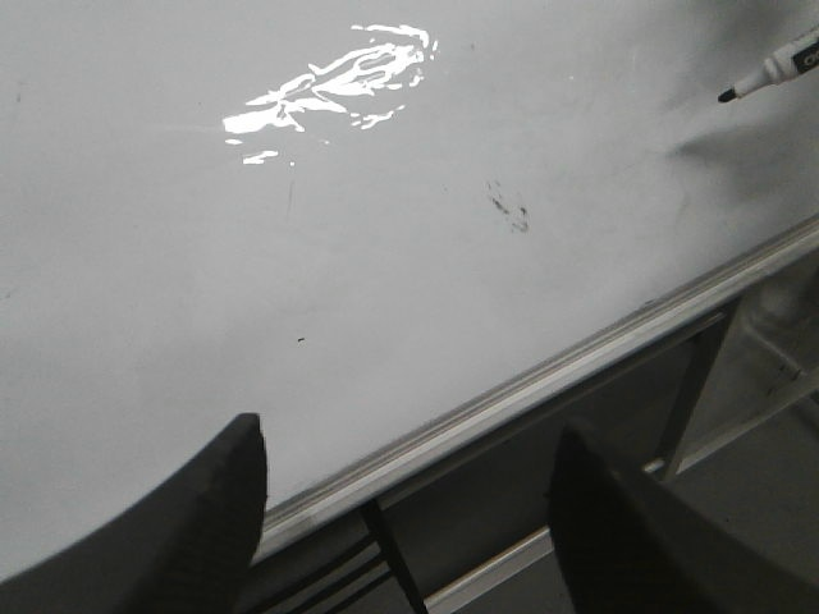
What's the sideways correction so the jaws line up with the white marker in centimetres? Answer in a sentence.
The left/right displacement of the white marker relative to the tool tip is 15.3 cm to the right.

Would the hand remain short of the white marker following a 20 cm forward move along its axis?
No

